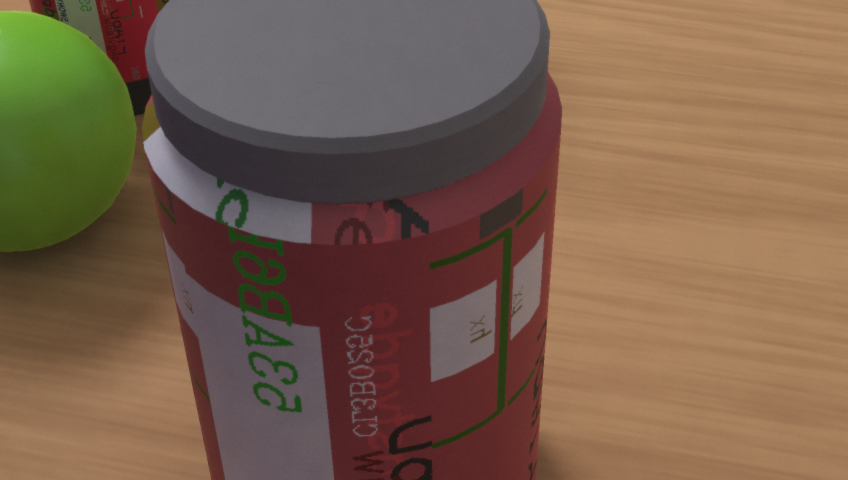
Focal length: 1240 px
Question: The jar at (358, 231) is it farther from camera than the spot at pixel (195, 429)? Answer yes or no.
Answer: No.

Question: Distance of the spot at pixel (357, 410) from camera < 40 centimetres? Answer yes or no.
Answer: Yes.

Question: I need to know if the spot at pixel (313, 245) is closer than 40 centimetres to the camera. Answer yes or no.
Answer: Yes.

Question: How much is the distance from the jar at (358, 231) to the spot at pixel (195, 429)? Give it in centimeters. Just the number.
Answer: 14.4

